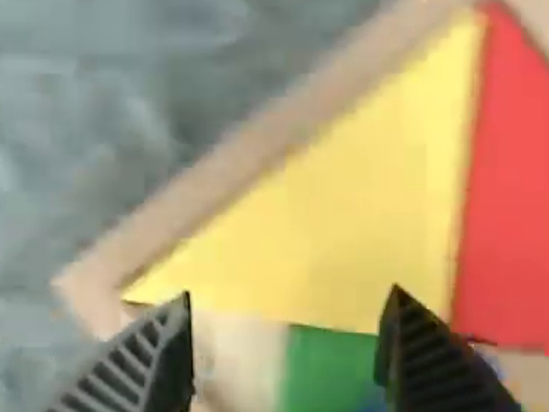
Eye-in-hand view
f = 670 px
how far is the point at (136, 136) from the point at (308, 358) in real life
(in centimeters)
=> 5.9cm
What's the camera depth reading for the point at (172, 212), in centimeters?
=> 13.6cm
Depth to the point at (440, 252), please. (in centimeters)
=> 13.5cm
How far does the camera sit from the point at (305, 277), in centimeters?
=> 13.5cm
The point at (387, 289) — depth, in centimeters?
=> 13.6cm
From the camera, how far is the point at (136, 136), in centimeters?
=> 14.1cm
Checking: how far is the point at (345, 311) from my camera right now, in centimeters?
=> 13.6cm
